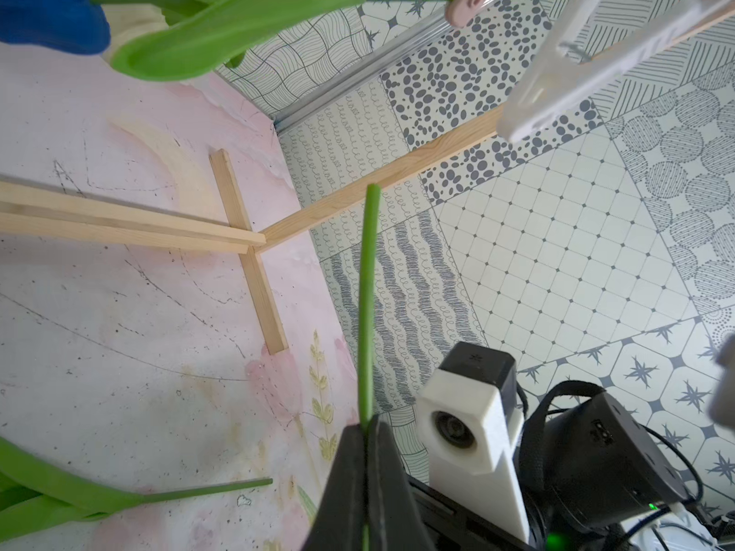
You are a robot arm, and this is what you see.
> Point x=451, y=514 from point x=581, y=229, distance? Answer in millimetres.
590 millimetres
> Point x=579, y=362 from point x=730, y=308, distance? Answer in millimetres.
241 millimetres
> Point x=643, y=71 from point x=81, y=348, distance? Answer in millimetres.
874 millimetres
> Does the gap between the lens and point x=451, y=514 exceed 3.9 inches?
yes
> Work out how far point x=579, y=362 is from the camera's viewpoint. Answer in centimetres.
59.1 centimetres
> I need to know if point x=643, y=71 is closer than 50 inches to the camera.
yes
